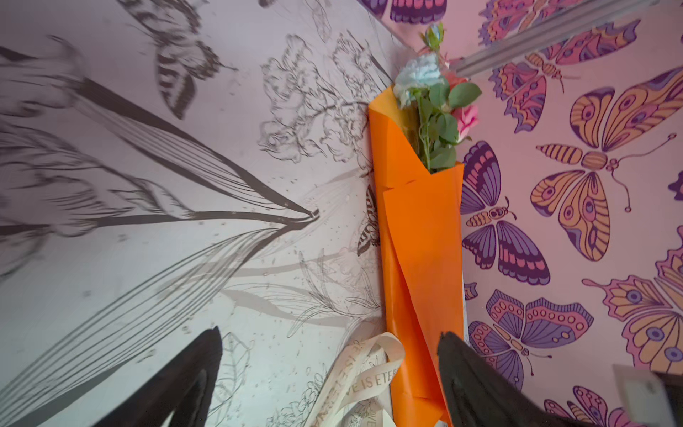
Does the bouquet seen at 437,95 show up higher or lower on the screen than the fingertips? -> higher
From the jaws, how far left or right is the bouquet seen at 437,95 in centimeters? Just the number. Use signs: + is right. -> 18.1
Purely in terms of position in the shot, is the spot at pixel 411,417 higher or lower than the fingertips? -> lower
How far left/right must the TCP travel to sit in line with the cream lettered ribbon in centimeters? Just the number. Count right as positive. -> 2.5
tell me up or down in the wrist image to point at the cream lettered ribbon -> down
